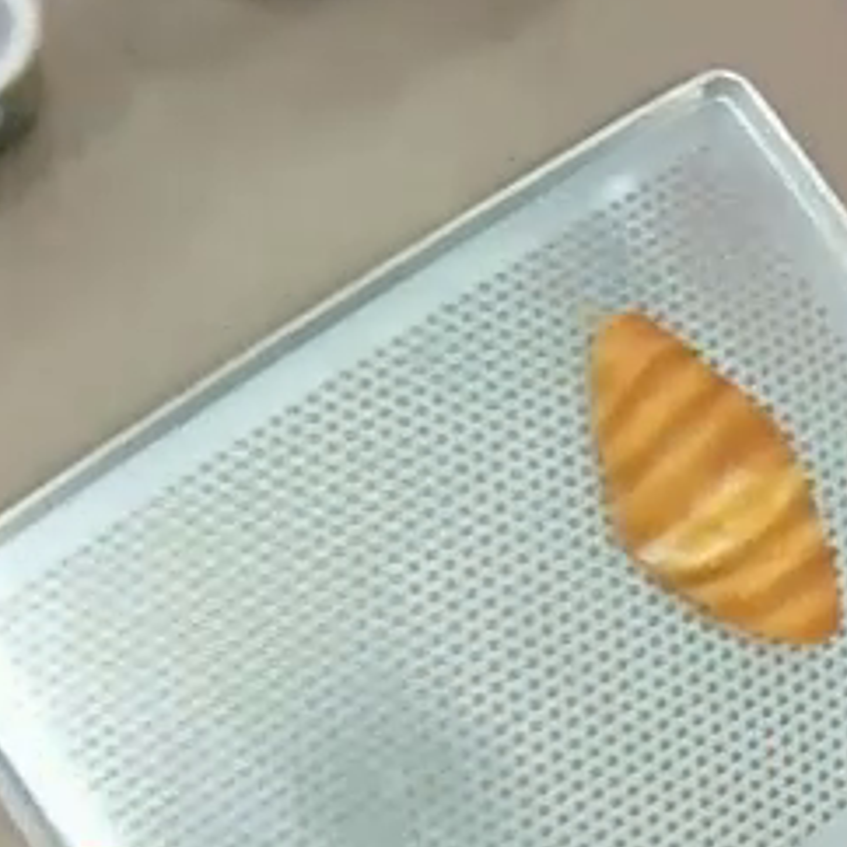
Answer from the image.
To move the golden croissant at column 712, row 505 farther from the middle of the picture, which way would it have to go, right or left?
Options: right | left

right

Which way should the camera turn, right or left, for the golden croissant to leave the frame before whatever is at the centre of the current view does?
Options: right | left

left

